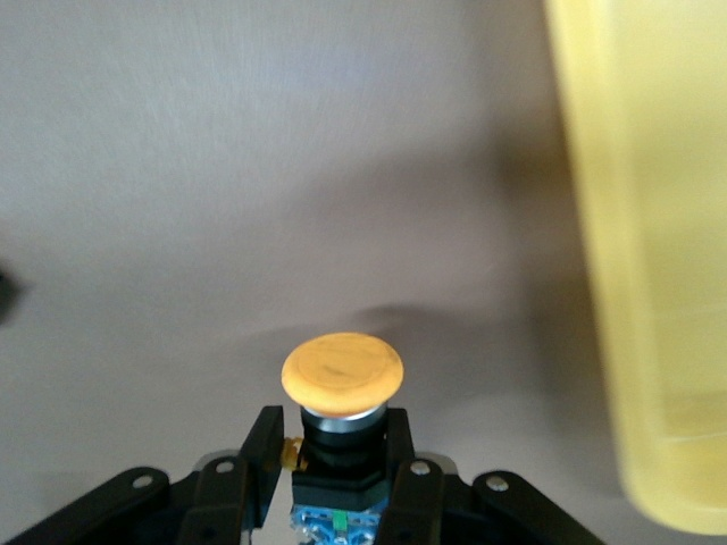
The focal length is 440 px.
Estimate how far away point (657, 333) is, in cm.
18.3
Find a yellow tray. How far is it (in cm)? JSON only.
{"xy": [640, 63], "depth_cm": 15.2}
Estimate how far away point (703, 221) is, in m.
0.167
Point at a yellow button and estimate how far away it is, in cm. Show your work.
Position in the image: (339, 375)
Opposite edges: (282, 374), (402, 374)
Size in the image = 402 − 282 = 120 px
True size ≈ 3.9 cm
Distance from the camera = focal length × true size ÷ size in the image = 440 × 3.9 ÷ 120 = 14.3 cm
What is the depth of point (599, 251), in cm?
14.6
